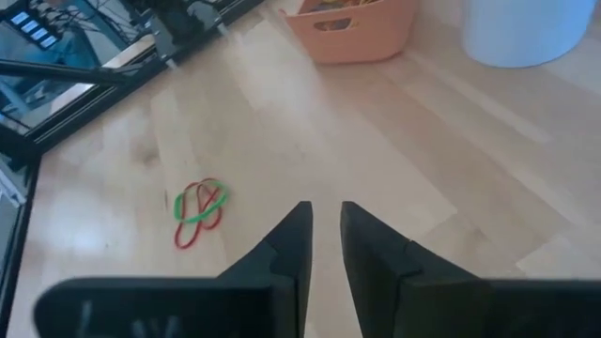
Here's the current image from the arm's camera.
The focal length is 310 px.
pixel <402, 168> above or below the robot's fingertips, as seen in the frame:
Above
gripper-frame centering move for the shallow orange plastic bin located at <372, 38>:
Right 6.6 centimeters and up 7.0 centimeters
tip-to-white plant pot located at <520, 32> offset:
Right 16.6 centimeters, up 7.2 centimeters and forward 16.8 centimeters
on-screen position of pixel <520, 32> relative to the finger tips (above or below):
Above
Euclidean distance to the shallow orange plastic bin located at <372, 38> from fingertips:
26.7 centimeters
